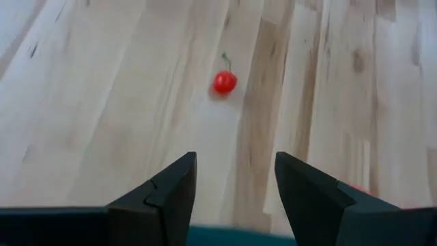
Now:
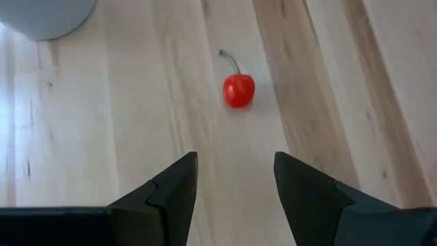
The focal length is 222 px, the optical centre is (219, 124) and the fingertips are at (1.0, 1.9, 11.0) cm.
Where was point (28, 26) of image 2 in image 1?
out of view
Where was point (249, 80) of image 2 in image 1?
[234, 80]
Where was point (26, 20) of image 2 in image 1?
out of view
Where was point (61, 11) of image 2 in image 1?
out of view
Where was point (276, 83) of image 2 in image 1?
[247, 93]
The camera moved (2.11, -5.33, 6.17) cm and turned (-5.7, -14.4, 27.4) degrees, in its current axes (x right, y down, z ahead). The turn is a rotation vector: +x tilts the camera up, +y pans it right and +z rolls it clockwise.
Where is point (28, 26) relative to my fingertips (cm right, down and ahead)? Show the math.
Same point in image 1: out of view, so can't triangulate
Depth by eye ≈ 18.0 cm
Right of the camera ≈ -15.7 cm
Down from the camera ≈ -8.0 cm
From the fingertips = (right, down, depth) - fingertips = (-15.7, -8.0, 18.0) - (1.0, 1.9, 11.0) = (-16.7, -9.9, 7.0) cm
If I closed now, would that point be between the fingertips? no
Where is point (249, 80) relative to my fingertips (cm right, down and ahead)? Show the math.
Same point in image 1: (234, 80)
Lens distortion: small
Corrected for the turn = (234, 80) rotated by (5.7, 14.4, -27.4) degrees = (262, 39)
Parallax in y = 39 - 80 = -41 px
Pixels from centre = 39 - 124 = -85 px
Depth = (focal length · move down - pixels from centre · move ahead) / parallax = (222 · (-5.33) - (-85) · 6.17) / (-41) = (-1183.26 - (-524.45)) / (-41) = -658.81 / (-41) = 16.1 cm
Right of the camera = (x - centre x) · depth / focal length = (249 - 219) · 16.1 / 222 = 2.2 cm
Down from the camera = (y - centre y) · depth / focal length = (80 - 124) · 16.1 / 222 = -3.2 cm
From the fingertips = (right, down, depth) - fingertips = (2.2, -3.2, 16.1) - (1.0, 1.9, 11.0) = (1.2, -5.1, 5.1) cm
If I closed now, would that point be between the fingertips? no
